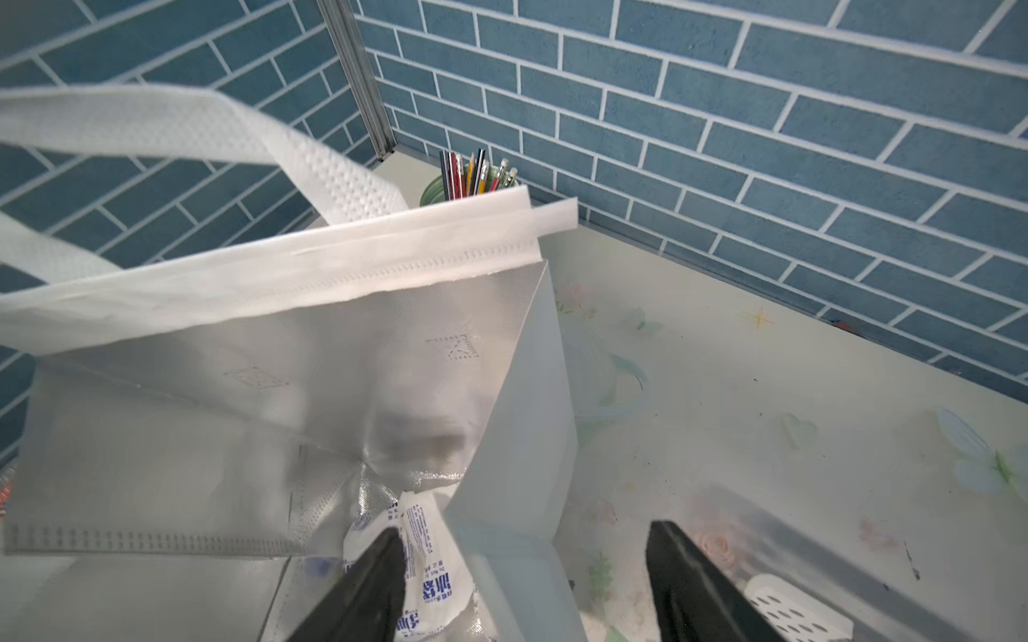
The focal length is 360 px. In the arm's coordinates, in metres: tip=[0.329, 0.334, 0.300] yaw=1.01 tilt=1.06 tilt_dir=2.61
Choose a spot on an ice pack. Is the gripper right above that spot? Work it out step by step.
Ice pack: pixel (428, 578)
Where the gripper would land: (533, 577)
Offset right in the image ≈ -0.088 m
Offset up in the image ≈ -0.002 m
Image right, in the arm's axes = (cos(yaw), sin(yaw)) = (cos(1.01), sin(1.01)) = (0.532, 0.847)
Image up, in the arm's axes = (-sin(yaw), cos(yaw)) = (-0.847, 0.532)
Move = offset right × image right + offset up × image up = -0.088 × (0.532, 0.847) + (-0.002) × (-0.847, 0.532) = (-0.045, -0.076) m
Target = tip + move = (0.329, 0.334) + (-0.045, -0.076) = (0.284, 0.258) m
Length of the move = √((-0.045)² + (-0.076)²) = 0.088 m
Lined up (within 0.02 m)? 0.088 ≥ 0.02, so no
